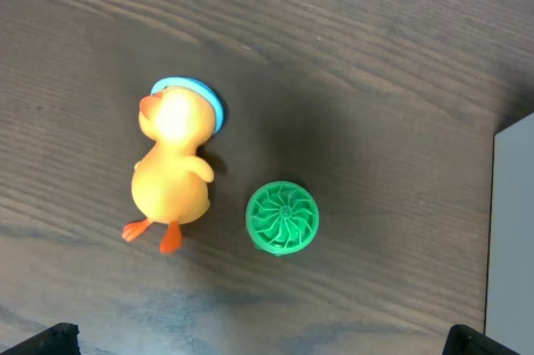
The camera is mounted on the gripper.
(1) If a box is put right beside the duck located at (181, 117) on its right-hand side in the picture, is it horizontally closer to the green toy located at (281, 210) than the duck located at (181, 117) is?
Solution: Yes
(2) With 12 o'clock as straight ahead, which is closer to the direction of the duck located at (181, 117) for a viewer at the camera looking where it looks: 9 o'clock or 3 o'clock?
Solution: 9 o'clock
